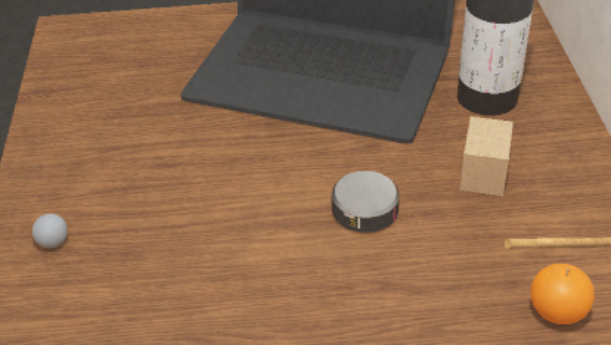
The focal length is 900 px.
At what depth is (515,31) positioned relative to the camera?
120.2 centimetres

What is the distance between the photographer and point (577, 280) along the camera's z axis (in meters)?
0.98

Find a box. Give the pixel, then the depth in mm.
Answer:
(486, 155), 1133 mm

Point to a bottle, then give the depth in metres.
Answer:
(498,12), 1.179 metres

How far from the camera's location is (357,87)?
52.45 inches

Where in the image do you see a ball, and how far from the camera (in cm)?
[49, 230], 109.4 cm

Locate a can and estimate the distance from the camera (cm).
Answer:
(365,201), 111.9 cm

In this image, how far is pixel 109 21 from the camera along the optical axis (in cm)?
151.2

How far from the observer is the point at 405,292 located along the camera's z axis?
1.05m

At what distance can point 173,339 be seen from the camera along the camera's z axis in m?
1.01
